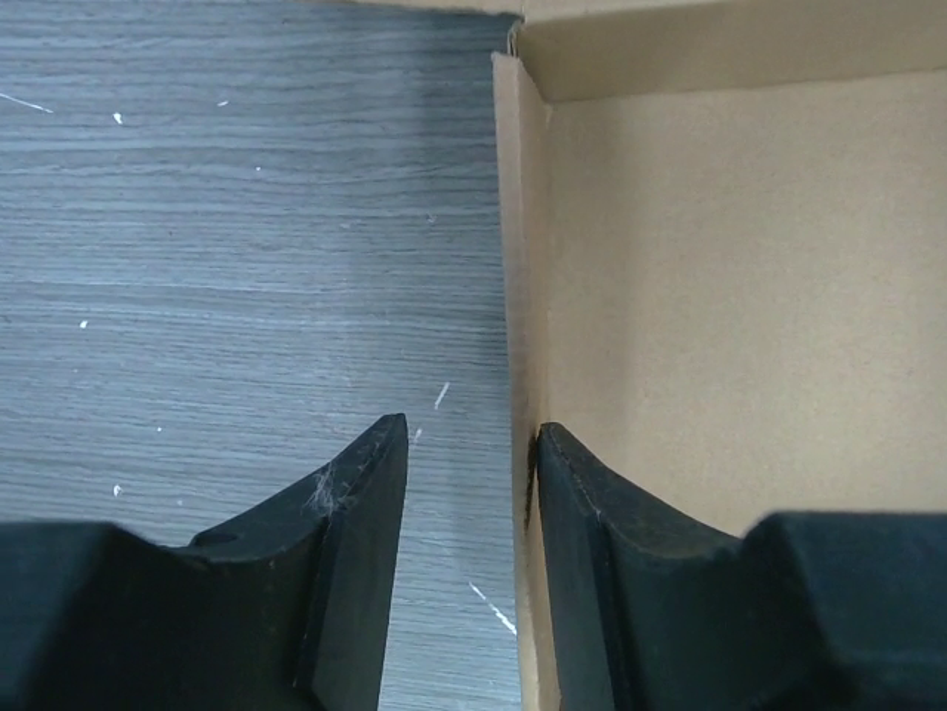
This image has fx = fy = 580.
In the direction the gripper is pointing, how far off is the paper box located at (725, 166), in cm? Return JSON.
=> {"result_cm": 6.8}
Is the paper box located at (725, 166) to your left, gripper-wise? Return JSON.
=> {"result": false}
